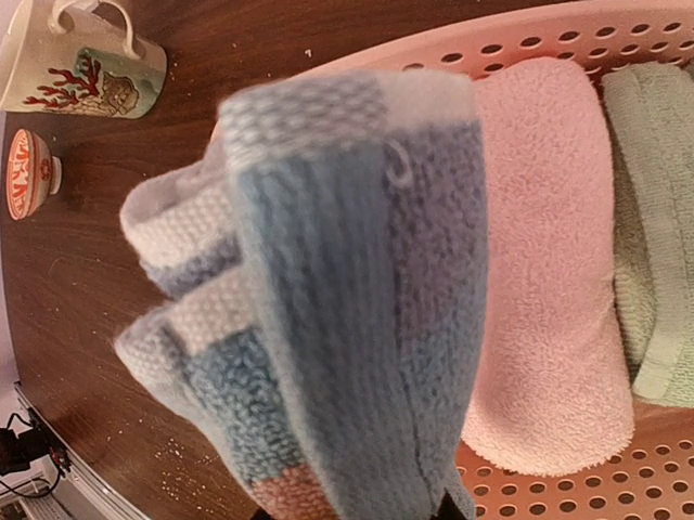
Q: Give me the depth of the spot at pixel <557, 244>.
A: ~11.2 cm
Q: Which of the spot at pixel <267, 150> and the spot at pixel <258, 21> is at the greater distance from the camera?
A: the spot at pixel <258, 21>
Q: Tell me the distance from the viewpoint to the spot at pixel <654, 364>.
A: ~10.1 cm
